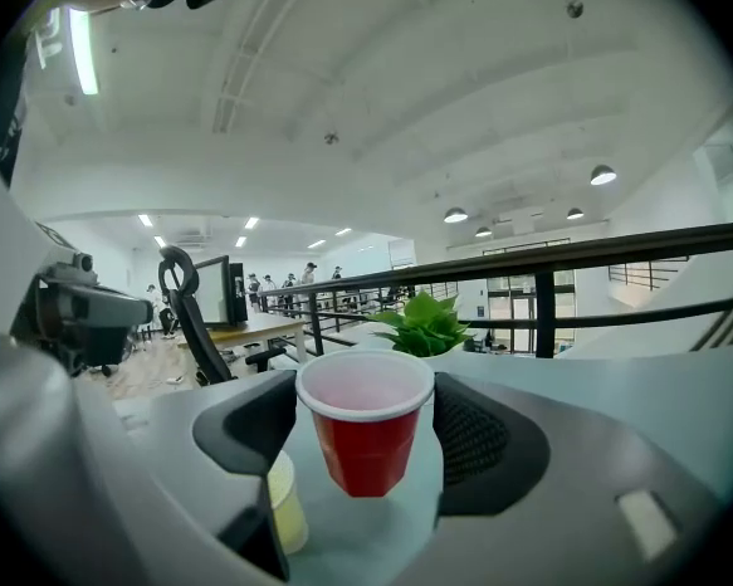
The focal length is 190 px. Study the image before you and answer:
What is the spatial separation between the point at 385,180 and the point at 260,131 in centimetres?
289.8

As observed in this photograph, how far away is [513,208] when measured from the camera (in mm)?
4322

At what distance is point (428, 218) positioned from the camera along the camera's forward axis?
18.375 feet

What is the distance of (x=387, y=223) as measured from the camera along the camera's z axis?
4.498 meters

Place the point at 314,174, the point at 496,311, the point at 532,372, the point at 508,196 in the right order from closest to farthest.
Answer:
the point at 532,372 → the point at 314,174 → the point at 508,196 → the point at 496,311

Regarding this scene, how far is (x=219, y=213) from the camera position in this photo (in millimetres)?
2157

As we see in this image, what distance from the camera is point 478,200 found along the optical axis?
4.715 meters

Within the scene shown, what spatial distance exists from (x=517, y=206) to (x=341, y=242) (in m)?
5.312

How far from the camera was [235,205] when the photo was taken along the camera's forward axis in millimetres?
2280

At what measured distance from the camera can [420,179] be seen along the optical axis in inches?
161.35

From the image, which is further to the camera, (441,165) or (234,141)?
(441,165)

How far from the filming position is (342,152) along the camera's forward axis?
3.166 m

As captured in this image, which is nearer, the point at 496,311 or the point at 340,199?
the point at 340,199

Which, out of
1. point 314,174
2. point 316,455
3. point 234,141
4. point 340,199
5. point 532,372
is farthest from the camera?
point 340,199

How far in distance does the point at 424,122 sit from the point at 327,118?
1.636 meters

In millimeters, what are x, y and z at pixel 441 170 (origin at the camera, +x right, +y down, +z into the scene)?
(1759, -2824, 3739)

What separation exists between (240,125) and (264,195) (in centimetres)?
119.1

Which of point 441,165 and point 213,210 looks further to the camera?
point 441,165

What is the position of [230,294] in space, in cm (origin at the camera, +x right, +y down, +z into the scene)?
(-84.7, 1.9, 103.8)

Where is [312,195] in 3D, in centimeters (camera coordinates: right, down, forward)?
(-97.0, -174.1, 308.4)

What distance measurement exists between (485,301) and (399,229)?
452.6cm

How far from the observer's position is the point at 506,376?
33.4 centimetres

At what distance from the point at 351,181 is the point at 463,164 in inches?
100.44
